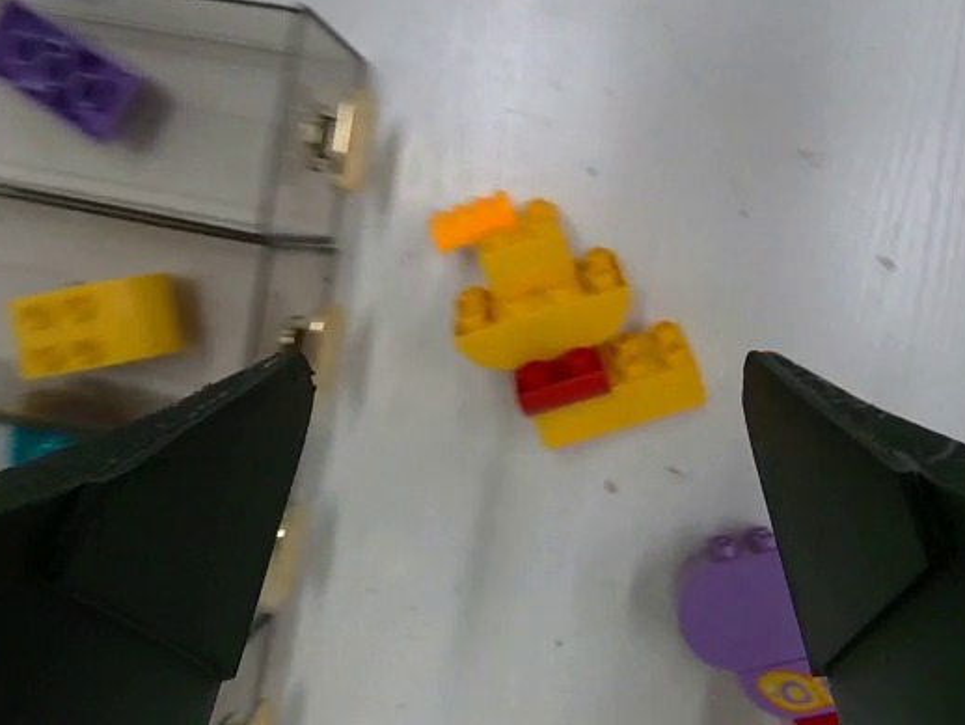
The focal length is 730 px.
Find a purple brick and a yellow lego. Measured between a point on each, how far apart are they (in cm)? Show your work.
Purple brick: at (69, 77), depth ≈ 28.5 cm
Yellow lego: at (107, 323), depth ≈ 26.9 cm
Offset in the image plane ≈ 10.0 cm
Depth offset = 28.5 − 26.9 = 1.6 cm
Total distance = √(offset in the image plane² + depth offset²) = √(10.0² + 1.6²) = 10.1 cm
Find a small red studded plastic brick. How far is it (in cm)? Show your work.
Location: (574, 375)
Edge pixels: (516, 393), (603, 367)
Apparent size = √((603 − 516)² + (393 − 367)²) = 91 px
Physical size ≈ 3.1 cm
Depth = focal length × physical size ÷ apparent size = 730 × 3.1 ÷ 91 = 24.9 cm
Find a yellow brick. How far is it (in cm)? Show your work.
Location: (500, 334)
Edge pixels: (455, 340), (629, 286)
Apparent size = √((629 − 455)² + (340 − 286)²) = 182 px
Physical size ≈ 6.2 cm
Depth = focal length × physical size ÷ apparent size = 730 × 6.2 ÷ 182 = 24.9 cm
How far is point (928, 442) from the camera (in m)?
0.09
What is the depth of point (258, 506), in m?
0.12
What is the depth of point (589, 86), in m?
0.30
